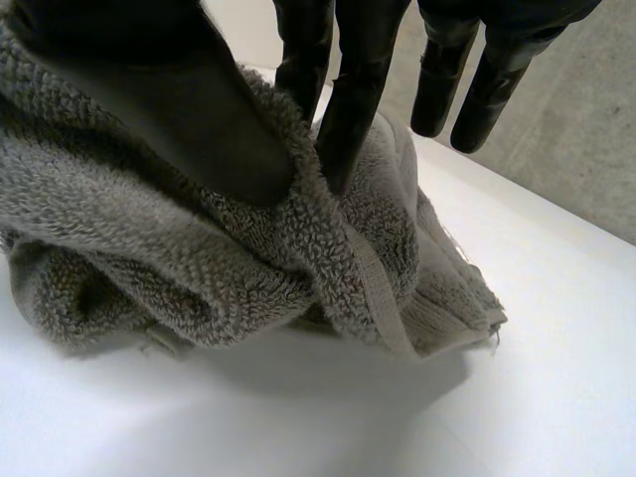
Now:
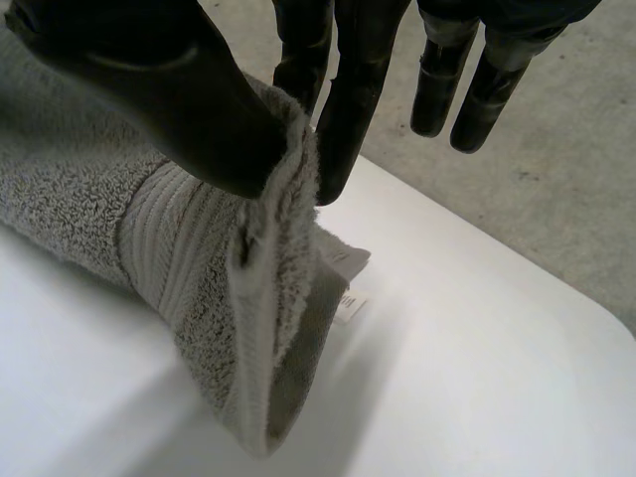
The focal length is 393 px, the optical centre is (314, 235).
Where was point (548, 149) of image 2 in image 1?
out of view
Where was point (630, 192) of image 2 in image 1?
out of view
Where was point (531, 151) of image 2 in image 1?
out of view
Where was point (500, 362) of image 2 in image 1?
out of view
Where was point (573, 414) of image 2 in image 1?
out of view
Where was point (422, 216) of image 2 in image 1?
out of view
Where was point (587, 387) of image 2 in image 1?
out of view
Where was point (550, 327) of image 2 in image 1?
out of view
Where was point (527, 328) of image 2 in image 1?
out of view
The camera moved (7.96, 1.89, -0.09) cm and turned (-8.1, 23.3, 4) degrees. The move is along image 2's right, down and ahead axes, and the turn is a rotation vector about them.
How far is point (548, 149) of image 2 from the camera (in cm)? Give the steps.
Match in image 1: out of view, so can't triangulate
Estimated depth ≈ 56.6 cm
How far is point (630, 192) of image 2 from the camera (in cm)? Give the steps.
Match in image 1: out of view, so can't triangulate
Estimated depth ≈ 53.8 cm
